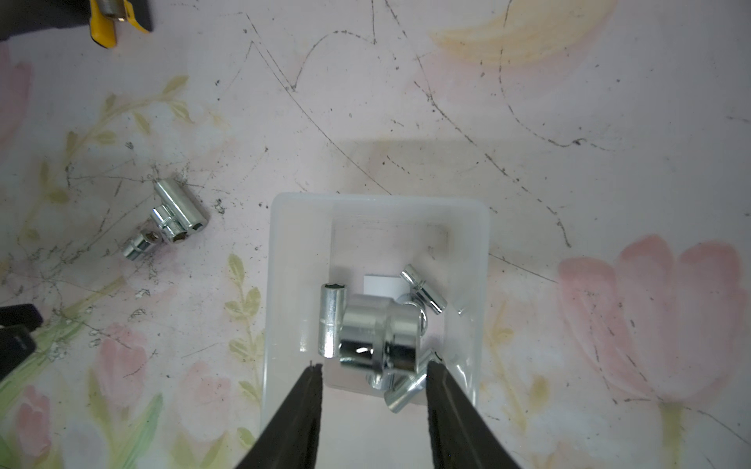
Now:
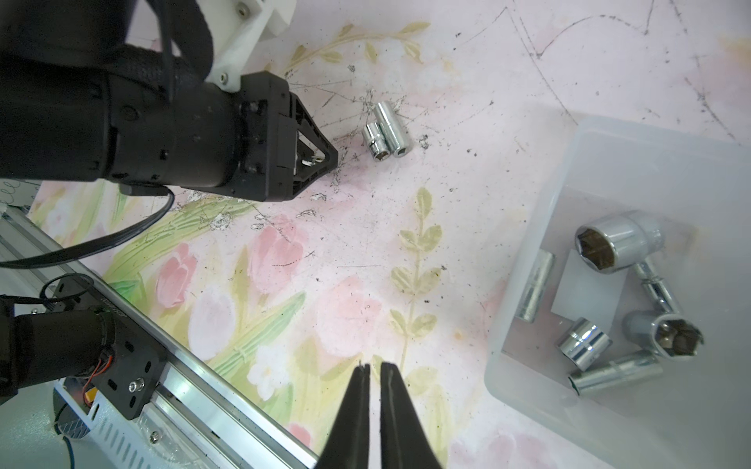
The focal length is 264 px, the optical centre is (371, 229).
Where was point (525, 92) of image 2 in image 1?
[291, 130]
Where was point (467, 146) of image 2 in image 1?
[257, 200]
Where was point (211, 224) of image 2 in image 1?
[49, 356]
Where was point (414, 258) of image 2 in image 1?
[244, 326]
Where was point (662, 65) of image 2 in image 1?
[394, 73]
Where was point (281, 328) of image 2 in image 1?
[150, 434]
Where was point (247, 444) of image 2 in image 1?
out of view
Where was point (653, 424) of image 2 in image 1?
hidden
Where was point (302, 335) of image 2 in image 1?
[172, 434]
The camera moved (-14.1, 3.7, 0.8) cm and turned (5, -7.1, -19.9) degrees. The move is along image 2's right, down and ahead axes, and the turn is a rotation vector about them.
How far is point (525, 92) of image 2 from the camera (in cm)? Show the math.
In image 1: (291, 130)
Lens distortion: small, but non-square pixels can throw off triangulation
Depth by eye ~ 21.9 cm
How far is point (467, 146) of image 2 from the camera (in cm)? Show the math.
In image 1: (257, 200)
Lens distortion: small
With the camera's turn undone = (257, 200) rotated by (-5, 7.1, 19.9) degrees = (306, 194)
Disparity in x = 306 - 467 = -161 px
Pixels from centre = 306 - 371 = -65 px
Depth = (focal length * move right - pixels from centre * move ahead) / disparity = (264 * (-14.1) - (-65) * 0.8) / (-161) = (-3722.4 - (-52)) / (-161) = -3670.4 / (-161) = 22.8 cm
